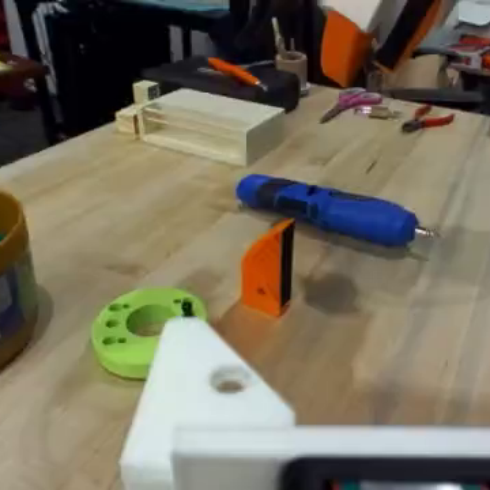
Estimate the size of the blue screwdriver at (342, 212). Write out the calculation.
Actual size ≈ 22.3 cm
Edges: (238, 186), (434, 235)
Size in the image = √((434 - 238)² + (235 - 186)²) = 202 px
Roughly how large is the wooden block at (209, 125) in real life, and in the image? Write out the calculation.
Actual size ≈ 21.2 cm
Edges: (140, 110), (279, 141)
Size in the image = √((279 - 140)² + (141 - 110)²) = 142 px
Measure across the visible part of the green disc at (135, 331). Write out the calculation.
Actual size ≈ 8.5 cm
Edges: (102, 364), (179, 290)
Size in the image = √((179 - 102)² + (364 - 290)²) = 107 px
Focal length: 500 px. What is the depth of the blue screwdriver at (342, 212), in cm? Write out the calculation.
Distance = focal length × actual size / size in the image = 500 × 22.3 / 202 = 55.2 cm
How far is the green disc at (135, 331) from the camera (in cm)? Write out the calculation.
Distance = focal length × actual size / size in the image = 500 × 8.5 / 107 = 39.7 cm
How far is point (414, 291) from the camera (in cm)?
46.2
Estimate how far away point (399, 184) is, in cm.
65.0
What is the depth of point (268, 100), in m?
0.78
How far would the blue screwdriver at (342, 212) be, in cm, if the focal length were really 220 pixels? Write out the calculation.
Distance = focal length × actual size / size in the image = 220 × 22.3 / 202 = 24.3 cm
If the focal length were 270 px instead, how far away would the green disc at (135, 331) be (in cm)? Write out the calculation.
Distance = focal length × actual size / size in the image = 270 × 8.5 / 107 = 21.4 cm
